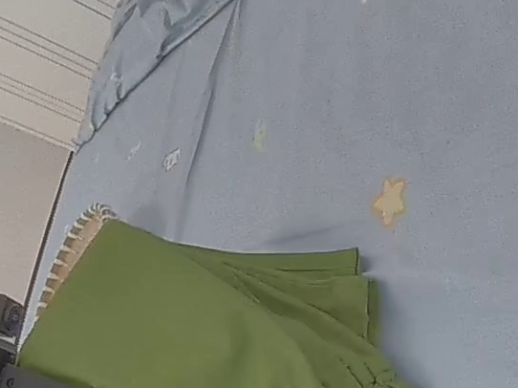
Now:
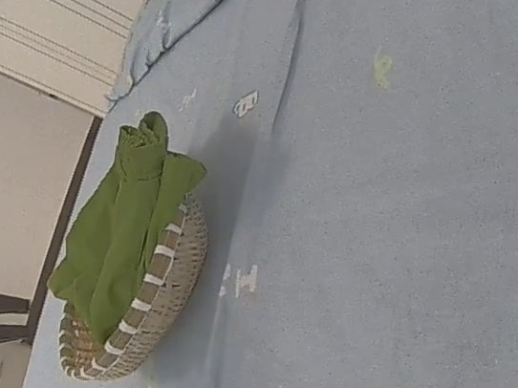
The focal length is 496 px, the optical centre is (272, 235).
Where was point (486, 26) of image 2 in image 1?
[324, 104]
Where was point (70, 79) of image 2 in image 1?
[43, 118]
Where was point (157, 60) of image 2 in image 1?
[113, 110]
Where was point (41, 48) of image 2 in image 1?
[15, 90]
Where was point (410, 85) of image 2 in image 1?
[273, 152]
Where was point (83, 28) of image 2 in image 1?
[53, 71]
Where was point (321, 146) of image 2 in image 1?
[216, 200]
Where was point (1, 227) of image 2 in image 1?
out of view
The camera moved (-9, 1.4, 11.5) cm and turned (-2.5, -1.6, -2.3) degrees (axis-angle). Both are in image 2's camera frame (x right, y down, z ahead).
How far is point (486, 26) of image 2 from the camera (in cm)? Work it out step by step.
In image 1: (324, 104)
Lens distortion: too large to triangulate
Depth ~ 32.8 cm
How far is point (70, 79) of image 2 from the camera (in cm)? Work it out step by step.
In image 1: (43, 118)
Lens distortion: too large to triangulate
Depth ~ 223.8 cm
